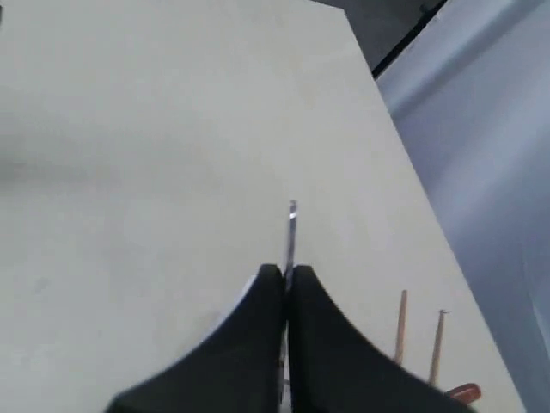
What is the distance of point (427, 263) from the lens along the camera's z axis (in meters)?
0.615

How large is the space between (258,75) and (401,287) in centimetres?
36.7

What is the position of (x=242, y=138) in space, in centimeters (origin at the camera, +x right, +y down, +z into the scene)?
(-4.2, -6.9, 56.1)

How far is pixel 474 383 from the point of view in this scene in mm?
547

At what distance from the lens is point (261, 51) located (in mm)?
670

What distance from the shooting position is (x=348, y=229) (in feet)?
1.881

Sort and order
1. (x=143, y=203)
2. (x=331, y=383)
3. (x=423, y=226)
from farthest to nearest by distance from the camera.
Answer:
(x=423, y=226), (x=143, y=203), (x=331, y=383)

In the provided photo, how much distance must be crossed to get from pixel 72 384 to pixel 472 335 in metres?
0.499

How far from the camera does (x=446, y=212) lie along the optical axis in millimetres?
863

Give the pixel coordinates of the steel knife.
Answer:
(291, 225)

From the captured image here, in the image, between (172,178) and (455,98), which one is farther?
(455,98)

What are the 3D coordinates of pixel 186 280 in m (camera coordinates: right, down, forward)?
(-0.089, 0.091, 0.432)

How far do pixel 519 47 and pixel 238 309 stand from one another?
2.803 ft

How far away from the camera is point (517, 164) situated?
0.741 meters

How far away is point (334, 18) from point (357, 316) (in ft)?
1.907

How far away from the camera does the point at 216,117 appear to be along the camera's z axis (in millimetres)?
558

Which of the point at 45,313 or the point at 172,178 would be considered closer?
the point at 45,313

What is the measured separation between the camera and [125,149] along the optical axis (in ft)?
1.542
